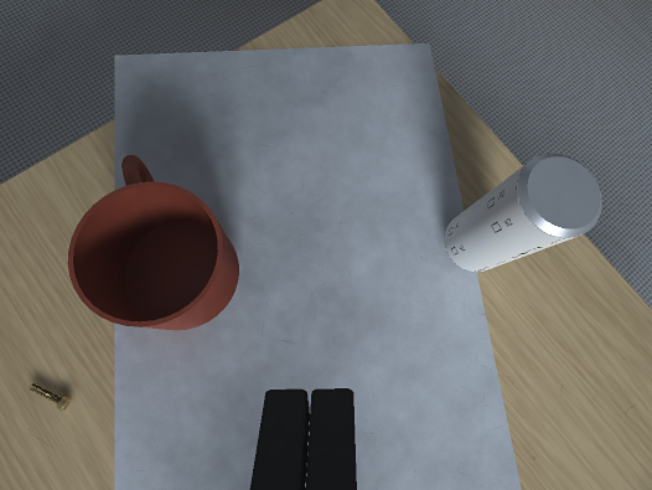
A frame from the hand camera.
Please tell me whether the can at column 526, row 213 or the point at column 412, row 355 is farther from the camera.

point at column 412, row 355

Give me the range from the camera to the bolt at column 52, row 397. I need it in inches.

12.5

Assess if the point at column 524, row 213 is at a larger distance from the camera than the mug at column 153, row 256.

No

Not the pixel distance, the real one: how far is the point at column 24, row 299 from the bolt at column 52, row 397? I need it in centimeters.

7.9

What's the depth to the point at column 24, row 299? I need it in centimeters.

33.7

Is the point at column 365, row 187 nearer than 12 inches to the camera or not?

No

